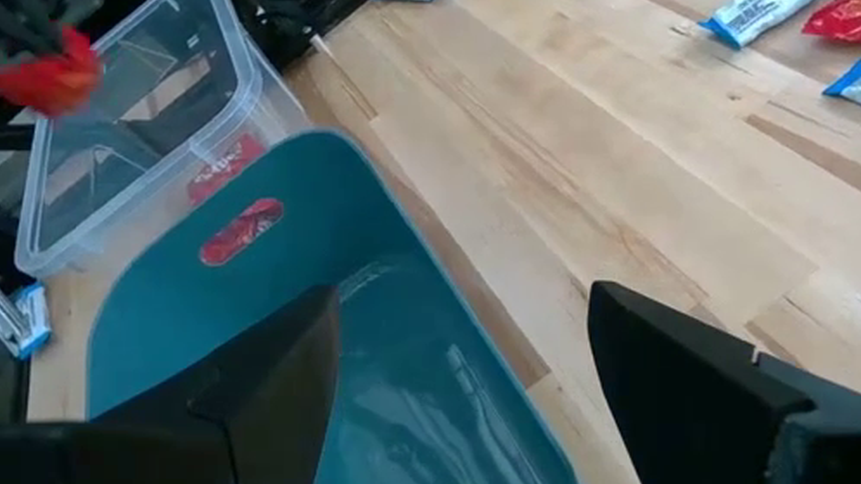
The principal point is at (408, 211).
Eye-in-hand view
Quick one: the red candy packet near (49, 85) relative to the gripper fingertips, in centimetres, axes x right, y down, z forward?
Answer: (-23.8, -9.5, 23.3)
